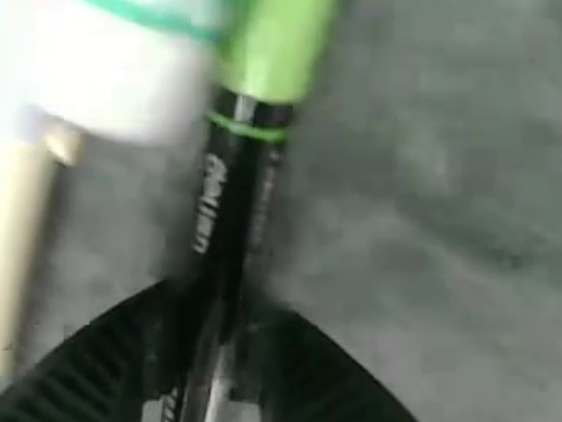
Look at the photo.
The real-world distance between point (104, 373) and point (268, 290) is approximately 3 cm.
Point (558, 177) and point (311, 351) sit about 5 cm from each other.
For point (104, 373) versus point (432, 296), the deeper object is point (432, 296).
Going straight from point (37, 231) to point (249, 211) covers 3 cm.
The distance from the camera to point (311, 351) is 11 cm.
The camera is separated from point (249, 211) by 10 cm.
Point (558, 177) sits 11 cm from the camera.
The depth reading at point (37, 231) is 11 cm.
